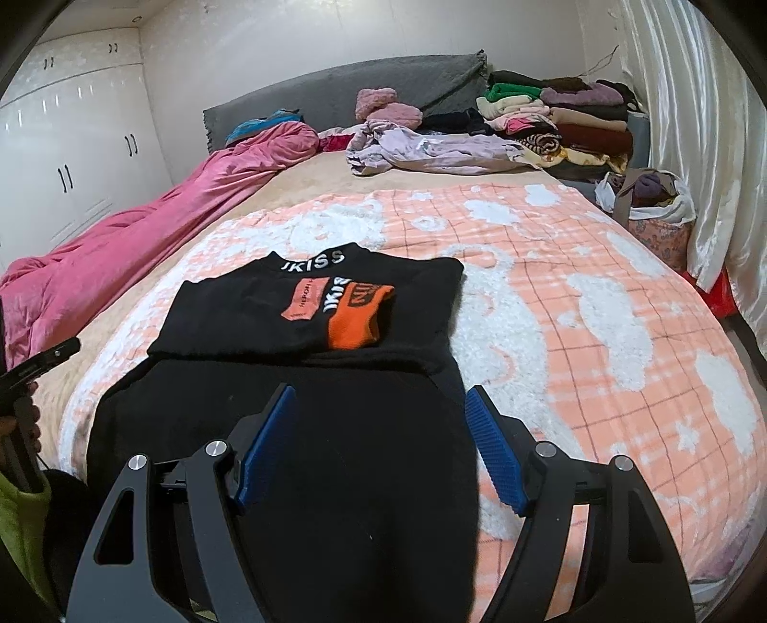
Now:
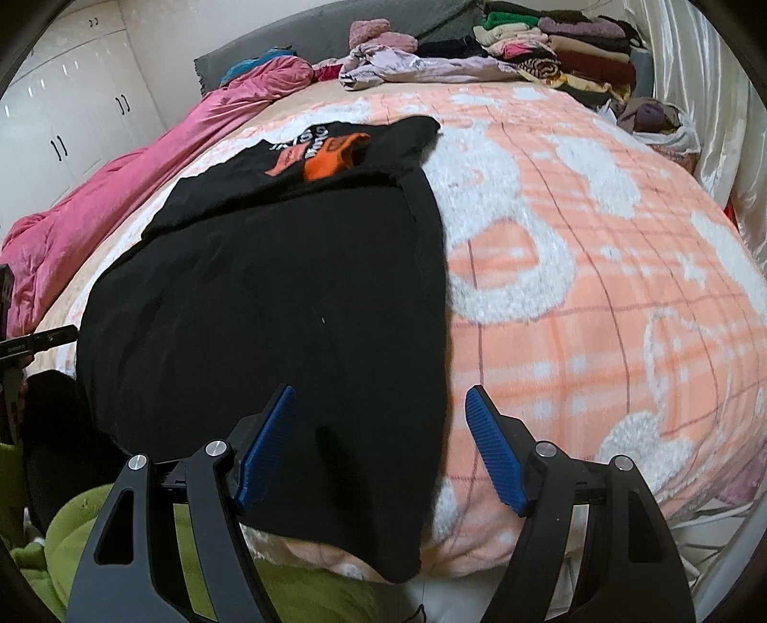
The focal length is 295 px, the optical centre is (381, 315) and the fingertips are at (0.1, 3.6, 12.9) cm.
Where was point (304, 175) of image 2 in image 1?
[328, 342]
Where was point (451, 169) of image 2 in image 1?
[481, 350]
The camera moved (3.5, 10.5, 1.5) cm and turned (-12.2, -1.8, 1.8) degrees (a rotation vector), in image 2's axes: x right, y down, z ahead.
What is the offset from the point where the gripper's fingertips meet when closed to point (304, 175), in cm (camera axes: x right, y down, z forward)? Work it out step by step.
Same point in image 1: (328, 342)
Lens distortion: too large to triangulate
Estimated depth: about 26.0 cm
Right of the camera: about -7.6 cm
Down from the camera: about -13.8 cm
Offset = (right, down, depth) - fingertips = (-7.6, -13.8, 26.0) - (0.1, 3.6, 12.9) = (-7.7, -17.4, 13.1) cm
Between the fingers? no
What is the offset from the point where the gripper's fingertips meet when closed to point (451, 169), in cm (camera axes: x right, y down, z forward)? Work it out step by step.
Same point in image 1: (481, 350)
Lens distortion: too large to triangulate
Estimated depth: about 23.4 cm
Right of the camera: about 6.2 cm
Down from the camera: about -13.0 cm
Offset = (right, down, depth) - fingertips = (6.2, -13.0, 23.4) - (0.1, 3.6, 12.9) = (6.1, -16.6, 10.5) cm
Between the fingers? no
